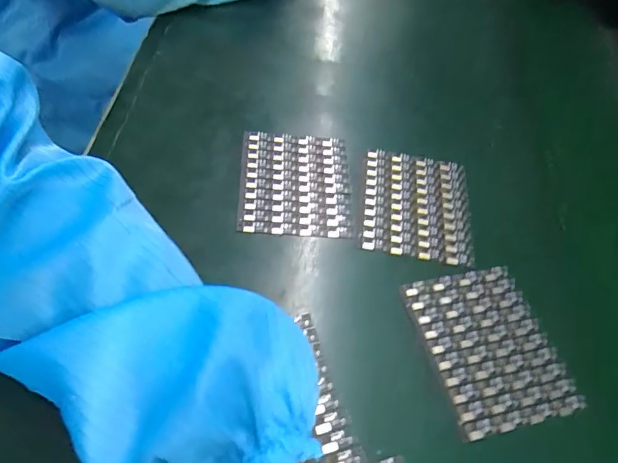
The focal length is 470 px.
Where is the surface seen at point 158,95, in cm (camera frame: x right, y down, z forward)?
(-13.5, -12.1, 40.8)

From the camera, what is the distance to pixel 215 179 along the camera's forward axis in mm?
352

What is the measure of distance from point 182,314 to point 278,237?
0.431ft

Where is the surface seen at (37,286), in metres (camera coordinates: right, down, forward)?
(-0.131, 0.027, 0.217)

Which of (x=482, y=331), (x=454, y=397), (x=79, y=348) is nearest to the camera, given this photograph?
(x=79, y=348)

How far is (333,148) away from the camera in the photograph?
0.381m

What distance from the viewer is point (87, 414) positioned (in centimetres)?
19.1

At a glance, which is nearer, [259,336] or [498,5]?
[259,336]

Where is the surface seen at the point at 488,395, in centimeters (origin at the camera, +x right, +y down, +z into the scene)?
(10.5, 9.7, 28.1)

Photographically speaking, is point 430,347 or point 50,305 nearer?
point 50,305

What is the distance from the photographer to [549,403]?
28.4 cm

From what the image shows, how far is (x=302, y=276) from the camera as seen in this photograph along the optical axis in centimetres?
30.9

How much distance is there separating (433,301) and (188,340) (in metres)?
0.179

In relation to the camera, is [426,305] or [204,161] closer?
[426,305]

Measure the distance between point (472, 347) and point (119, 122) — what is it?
310 millimetres

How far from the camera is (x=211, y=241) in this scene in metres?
0.310

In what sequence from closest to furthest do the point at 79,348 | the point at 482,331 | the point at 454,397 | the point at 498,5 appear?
the point at 79,348, the point at 454,397, the point at 482,331, the point at 498,5

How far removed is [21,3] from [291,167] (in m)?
0.471

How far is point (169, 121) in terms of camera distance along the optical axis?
0.390 metres

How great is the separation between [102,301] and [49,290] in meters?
0.032

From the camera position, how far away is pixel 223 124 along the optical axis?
0.399 meters

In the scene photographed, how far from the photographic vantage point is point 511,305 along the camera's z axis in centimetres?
32.0

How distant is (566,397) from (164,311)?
0.242 metres
